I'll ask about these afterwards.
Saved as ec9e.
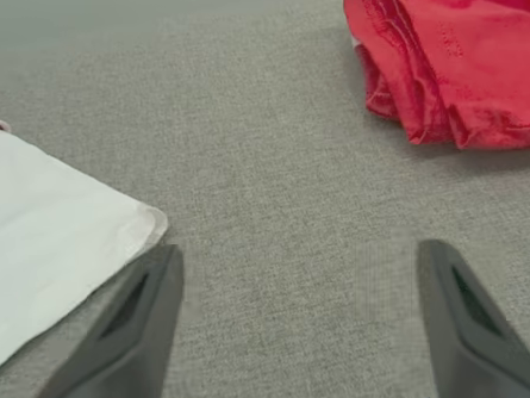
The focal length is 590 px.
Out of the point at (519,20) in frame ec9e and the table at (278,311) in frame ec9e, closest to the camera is the table at (278,311) in frame ec9e.
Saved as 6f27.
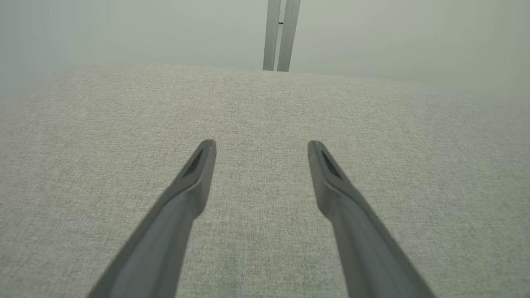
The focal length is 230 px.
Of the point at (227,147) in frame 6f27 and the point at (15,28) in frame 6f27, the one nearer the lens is the point at (227,147) in frame 6f27.
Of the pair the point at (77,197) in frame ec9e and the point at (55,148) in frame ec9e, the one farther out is the point at (55,148) in frame ec9e.
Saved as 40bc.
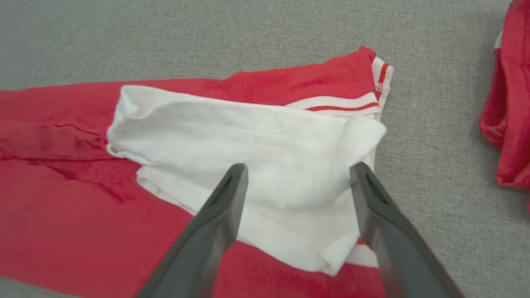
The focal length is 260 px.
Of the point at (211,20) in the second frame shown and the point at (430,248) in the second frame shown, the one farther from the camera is the point at (211,20) in the second frame shown.
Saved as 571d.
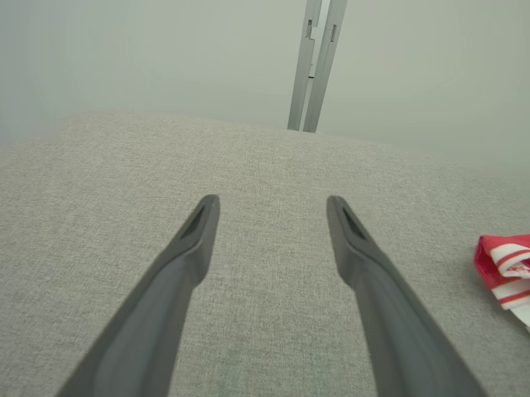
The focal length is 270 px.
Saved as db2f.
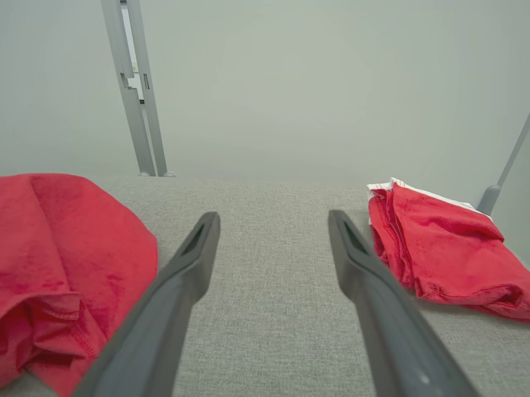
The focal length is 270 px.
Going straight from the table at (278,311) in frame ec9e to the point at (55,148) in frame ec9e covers 15.2 centimeters.
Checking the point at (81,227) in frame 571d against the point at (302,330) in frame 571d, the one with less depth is the point at (302,330) in frame 571d.
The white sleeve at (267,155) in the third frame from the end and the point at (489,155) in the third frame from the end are 14.0 centimeters apart.
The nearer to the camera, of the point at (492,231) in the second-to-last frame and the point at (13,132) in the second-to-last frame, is the point at (492,231) in the second-to-last frame.
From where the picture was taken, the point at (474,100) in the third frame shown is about 16.7 centimeters away.
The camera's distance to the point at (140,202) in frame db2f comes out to 38.5 centimeters.
